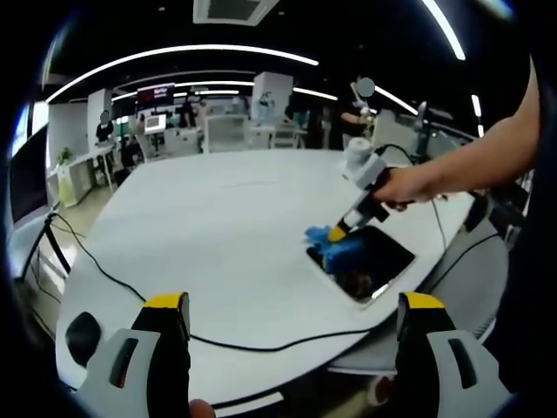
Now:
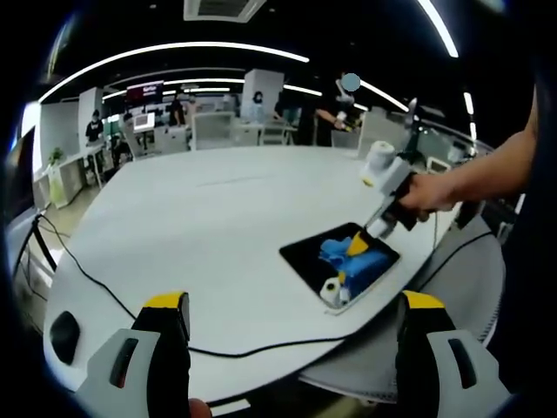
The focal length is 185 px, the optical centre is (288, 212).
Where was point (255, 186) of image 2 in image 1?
[275, 189]
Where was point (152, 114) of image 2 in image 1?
[164, 116]
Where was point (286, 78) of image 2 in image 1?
[296, 81]
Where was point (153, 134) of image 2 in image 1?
[163, 136]
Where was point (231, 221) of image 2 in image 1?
[256, 223]
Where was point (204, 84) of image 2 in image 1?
[214, 87]
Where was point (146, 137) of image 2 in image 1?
[157, 138]
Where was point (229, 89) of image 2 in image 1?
[238, 91]
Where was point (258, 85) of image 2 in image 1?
[267, 88]
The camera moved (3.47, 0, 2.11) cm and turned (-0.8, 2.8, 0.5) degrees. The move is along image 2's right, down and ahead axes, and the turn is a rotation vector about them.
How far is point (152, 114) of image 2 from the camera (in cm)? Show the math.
Match in image 1: (164, 116)
Lens distortion: too large to triangulate
Depth ≈ 197.1 cm
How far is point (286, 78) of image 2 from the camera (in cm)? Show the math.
Match in image 1: (296, 81)
Lens distortion: too large to triangulate
Depth ≈ 378.1 cm
